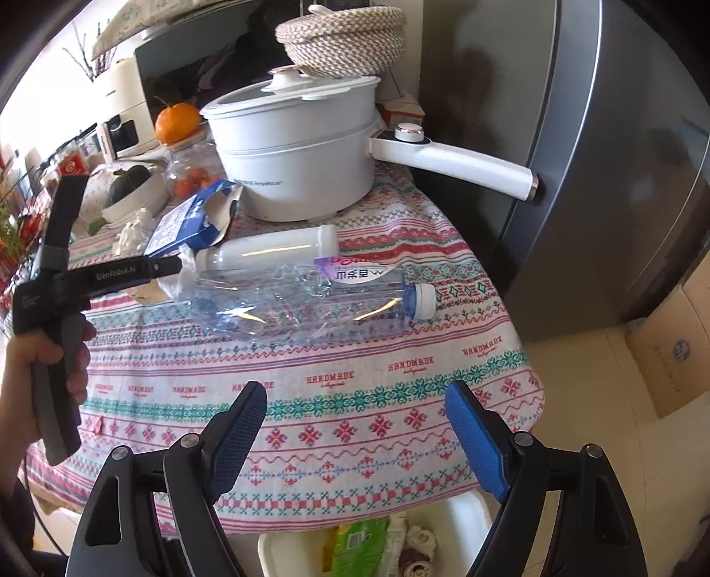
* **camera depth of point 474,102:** 33.9cm
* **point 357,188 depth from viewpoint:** 33.5cm
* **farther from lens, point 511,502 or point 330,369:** point 330,369
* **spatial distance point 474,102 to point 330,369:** 48.6cm
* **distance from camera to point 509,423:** 17.9cm
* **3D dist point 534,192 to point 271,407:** 35.2cm
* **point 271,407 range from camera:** 21.4cm
